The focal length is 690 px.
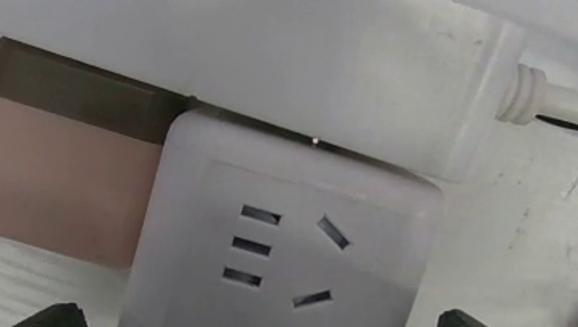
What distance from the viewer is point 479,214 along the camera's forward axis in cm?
20.1

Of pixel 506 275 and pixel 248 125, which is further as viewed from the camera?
pixel 506 275

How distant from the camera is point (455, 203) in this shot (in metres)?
0.20

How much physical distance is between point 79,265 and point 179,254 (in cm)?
7.0

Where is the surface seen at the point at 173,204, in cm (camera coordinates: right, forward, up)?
(-2.2, 12.9, -0.8)

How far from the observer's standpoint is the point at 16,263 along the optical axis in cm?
18.6

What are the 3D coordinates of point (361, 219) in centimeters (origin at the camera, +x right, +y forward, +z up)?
(1.4, 13.1, -1.1)

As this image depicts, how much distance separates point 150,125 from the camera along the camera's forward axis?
14.1cm

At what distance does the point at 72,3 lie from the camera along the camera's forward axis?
12.0 cm

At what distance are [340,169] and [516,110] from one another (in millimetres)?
52

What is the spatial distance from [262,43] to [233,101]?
1.1cm

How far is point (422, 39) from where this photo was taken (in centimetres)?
12.5

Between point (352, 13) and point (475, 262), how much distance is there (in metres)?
0.11

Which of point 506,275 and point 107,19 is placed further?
point 506,275

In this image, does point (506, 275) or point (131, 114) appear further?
point (506, 275)

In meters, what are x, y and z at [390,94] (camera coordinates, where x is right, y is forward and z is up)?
(0.018, 0.126, 0.012)

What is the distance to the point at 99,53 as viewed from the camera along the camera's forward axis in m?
0.12

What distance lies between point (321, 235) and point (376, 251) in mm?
11

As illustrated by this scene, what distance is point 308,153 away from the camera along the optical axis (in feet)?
0.42

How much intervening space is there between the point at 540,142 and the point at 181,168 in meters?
0.12

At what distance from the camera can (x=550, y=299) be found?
8.17 inches
